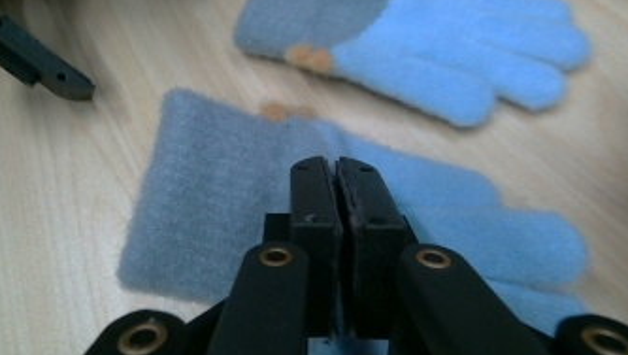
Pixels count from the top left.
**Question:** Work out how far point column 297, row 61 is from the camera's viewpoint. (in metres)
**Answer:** Approximately 0.159m.

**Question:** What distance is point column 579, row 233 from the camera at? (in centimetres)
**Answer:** Around 13.5cm.

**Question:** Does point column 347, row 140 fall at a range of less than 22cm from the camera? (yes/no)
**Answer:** Yes

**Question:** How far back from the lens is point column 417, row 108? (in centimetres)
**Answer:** 16.0cm or so.

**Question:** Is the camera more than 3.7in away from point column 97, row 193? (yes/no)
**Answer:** Yes

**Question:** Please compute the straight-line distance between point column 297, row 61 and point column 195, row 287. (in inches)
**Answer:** Straight line: 3.7in.

